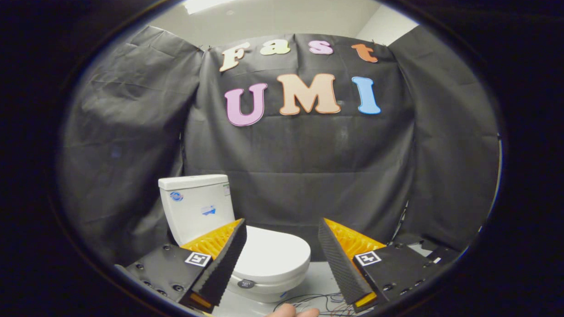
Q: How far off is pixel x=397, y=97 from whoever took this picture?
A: 716 mm
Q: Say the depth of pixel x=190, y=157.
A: 900 mm
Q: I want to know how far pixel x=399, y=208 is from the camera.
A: 729 mm
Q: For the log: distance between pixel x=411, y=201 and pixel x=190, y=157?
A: 1605 mm
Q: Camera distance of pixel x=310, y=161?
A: 829 mm
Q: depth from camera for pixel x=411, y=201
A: 720 mm
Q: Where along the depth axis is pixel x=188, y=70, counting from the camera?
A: 808 mm
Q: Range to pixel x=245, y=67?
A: 870 mm
